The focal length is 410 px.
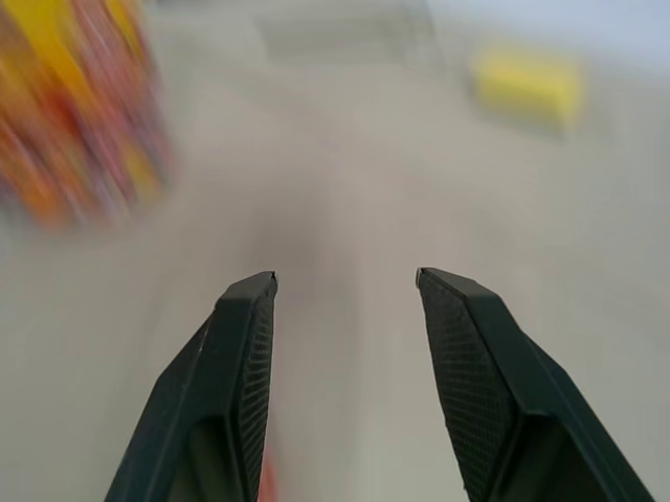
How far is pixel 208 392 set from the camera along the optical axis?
6.0 cm

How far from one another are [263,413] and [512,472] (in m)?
0.042

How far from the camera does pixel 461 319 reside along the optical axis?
0.242ft

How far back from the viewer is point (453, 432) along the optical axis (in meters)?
0.078

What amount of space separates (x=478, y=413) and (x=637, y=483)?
0.069 feet

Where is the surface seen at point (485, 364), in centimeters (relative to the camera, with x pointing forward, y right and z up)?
(6.4, 2.4, -1.8)

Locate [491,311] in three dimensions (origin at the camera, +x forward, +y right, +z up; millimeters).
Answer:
(71, 28, -11)

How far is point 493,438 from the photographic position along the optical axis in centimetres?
6.2

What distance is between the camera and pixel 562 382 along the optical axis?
0.061m

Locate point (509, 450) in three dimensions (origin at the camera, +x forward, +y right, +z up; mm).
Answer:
(60, 26, -29)

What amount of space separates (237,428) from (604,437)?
0.052 m

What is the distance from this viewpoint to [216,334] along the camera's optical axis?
0.069m

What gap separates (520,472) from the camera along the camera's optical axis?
0.061 meters

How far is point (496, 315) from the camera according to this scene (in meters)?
0.070

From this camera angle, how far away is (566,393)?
2.33 inches
